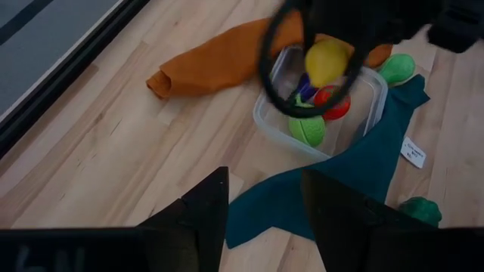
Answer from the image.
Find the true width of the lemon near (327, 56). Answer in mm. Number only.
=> 44
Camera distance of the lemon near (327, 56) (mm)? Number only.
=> 258
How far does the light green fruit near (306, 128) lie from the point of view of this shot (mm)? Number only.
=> 354
